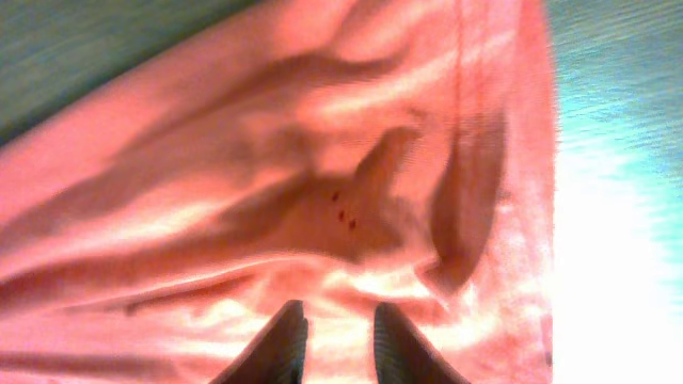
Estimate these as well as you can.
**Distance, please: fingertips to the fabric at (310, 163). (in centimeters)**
About 5.4 centimeters straight-line.

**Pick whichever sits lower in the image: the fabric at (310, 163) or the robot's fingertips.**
The robot's fingertips are lower in the image.

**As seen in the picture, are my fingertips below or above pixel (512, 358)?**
In the picture, the fingertips are above pixel (512, 358).

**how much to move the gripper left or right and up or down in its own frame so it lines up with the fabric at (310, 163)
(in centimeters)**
Move 1.0 centimeters to the left and 2.9 centimeters up.

